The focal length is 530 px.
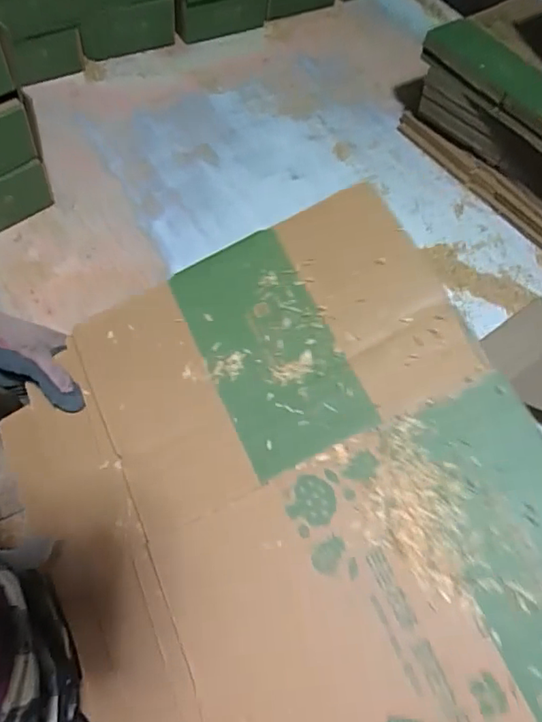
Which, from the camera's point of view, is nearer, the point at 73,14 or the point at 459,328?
the point at 459,328

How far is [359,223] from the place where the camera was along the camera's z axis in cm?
41.3

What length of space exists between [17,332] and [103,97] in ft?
2.285

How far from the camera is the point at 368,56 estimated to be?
102.6 cm

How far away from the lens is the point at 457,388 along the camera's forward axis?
0.373 meters

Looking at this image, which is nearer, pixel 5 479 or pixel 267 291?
pixel 267 291

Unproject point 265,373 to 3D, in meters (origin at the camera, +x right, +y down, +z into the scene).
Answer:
(-0.005, 0.009, 0.396)

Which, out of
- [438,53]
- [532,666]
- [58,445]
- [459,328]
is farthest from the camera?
[438,53]

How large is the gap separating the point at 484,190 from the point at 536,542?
0.750 meters

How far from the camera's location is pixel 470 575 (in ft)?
1.114

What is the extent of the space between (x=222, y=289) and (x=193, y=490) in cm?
15.5

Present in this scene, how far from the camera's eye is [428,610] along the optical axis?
337 millimetres

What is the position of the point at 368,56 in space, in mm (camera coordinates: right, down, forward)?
(189, -601, 1025)

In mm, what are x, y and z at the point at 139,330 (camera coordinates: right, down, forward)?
(-106, -25, 423)

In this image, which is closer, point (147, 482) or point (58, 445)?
point (147, 482)

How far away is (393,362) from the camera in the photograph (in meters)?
0.384

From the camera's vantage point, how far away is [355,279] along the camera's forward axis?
40.8 cm

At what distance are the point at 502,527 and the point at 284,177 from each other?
0.714 metres

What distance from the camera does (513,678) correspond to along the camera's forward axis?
1.054 feet

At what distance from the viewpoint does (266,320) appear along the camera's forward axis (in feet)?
1.340

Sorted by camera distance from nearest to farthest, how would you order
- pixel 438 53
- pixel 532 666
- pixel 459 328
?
pixel 532 666 → pixel 459 328 → pixel 438 53

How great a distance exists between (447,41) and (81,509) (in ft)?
2.786

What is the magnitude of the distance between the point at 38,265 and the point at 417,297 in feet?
1.915
